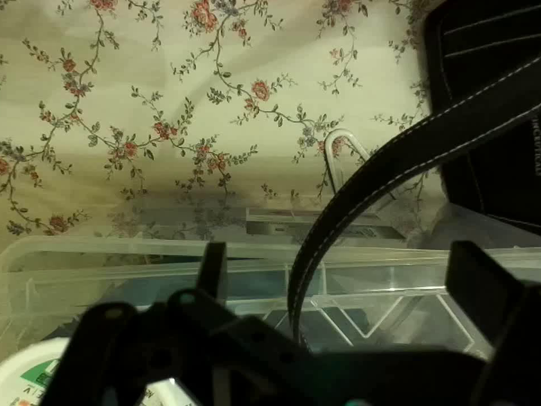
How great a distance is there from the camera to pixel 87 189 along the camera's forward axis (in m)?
0.56

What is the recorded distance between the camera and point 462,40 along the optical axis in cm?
50.2

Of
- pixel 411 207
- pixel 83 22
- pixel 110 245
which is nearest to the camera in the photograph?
pixel 110 245

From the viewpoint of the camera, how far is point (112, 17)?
50.7 centimetres

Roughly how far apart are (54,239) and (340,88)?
39.3 cm

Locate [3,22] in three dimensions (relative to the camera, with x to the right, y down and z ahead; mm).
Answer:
(-325, -219, 499)

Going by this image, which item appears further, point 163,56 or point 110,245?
point 163,56

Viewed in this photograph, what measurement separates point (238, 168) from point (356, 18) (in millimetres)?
246

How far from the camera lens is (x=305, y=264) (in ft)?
0.86

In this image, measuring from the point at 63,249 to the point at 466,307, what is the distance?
294mm

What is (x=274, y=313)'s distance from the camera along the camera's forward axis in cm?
33.9

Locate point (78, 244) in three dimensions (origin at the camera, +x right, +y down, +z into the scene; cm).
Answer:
(-15.4, 3.3, 32.9)

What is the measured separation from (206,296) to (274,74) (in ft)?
1.54

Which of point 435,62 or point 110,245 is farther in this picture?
point 435,62

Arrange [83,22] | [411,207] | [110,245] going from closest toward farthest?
1. [110,245]
2. [83,22]
3. [411,207]

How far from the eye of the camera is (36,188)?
555 mm

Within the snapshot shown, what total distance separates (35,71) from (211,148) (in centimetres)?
23.8

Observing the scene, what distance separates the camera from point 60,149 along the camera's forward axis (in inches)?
21.47

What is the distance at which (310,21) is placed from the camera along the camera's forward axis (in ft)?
1.74

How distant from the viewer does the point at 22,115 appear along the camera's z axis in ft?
1.74

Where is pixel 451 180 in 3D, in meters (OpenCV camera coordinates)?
(0.259, -0.032, 0.601)

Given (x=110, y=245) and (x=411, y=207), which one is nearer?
(x=110, y=245)

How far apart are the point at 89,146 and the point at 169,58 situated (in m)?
0.16
